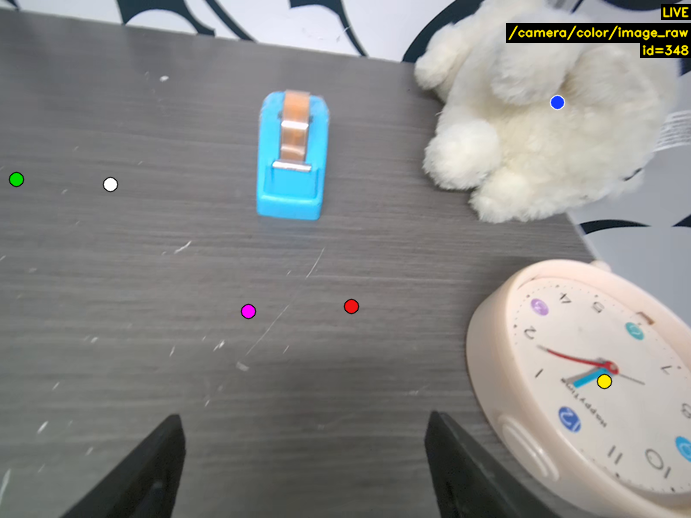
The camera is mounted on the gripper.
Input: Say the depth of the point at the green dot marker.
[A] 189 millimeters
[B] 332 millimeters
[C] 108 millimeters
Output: [A]
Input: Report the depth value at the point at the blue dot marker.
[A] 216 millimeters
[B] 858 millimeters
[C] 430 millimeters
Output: [A]
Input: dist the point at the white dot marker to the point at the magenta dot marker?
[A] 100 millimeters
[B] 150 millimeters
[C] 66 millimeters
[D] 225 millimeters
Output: [B]
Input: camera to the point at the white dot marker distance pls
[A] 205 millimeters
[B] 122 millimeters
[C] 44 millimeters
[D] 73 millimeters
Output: [A]
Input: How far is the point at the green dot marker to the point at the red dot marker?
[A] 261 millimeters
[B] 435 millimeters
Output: [A]
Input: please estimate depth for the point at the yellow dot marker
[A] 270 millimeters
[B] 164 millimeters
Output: [B]
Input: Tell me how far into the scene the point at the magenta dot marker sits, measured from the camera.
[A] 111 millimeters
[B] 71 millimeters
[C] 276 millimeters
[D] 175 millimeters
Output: [D]
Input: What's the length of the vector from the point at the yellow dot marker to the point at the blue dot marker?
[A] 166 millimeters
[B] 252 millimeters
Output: [A]
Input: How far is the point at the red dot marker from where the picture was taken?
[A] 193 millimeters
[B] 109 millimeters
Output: [A]
